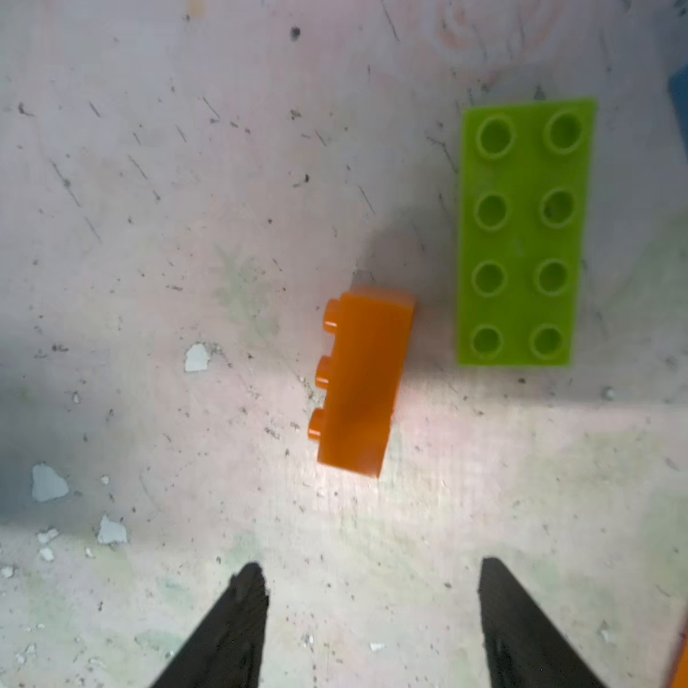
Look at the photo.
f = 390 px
- fingertip move to the green brick at [524, 144]: 4cm right; 9cm up; 5cm forward
- the orange brick at [375, 323] forward offset from the gripper tips along the gripper's pointing direction: 4cm
- planar end effector move to the orange brick at [375, 323]: 0cm right; 5cm up
